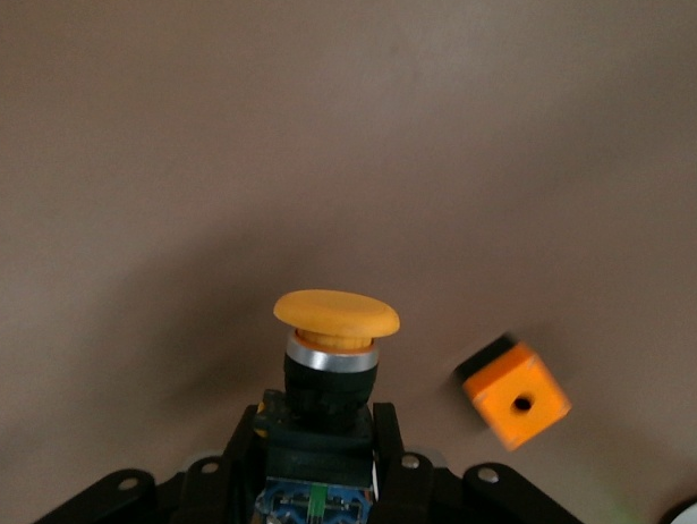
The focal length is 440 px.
Hey, which is nearer the camera, the button @ (334, 332) or the surface at (484, 490)? Answer: the surface at (484, 490)
Depth reading at the surface at (644, 39)? A rough figure will do. Answer: 16 inches
what is distance of the surface at (409, 433) to the camera
A rough figure will do. Answer: 20 inches
What is the distance between the camera and the surface at (315, 236)? A rough figure will do. Answer: 17 inches
depth from camera for the surface at (631, 231)
A rough figure will do. Answer: 18 inches
Depth reading at the surface at (451, 101)? A rough figure will do. Answer: 16 inches
how far away is the surface at (628, 143) from the camera in this shot
A rough figure will do. Answer: 17 inches
How much distance lies between the surface at (631, 231) and the button @ (334, 332), point to point? A rough figure will do. Answer: 18 inches
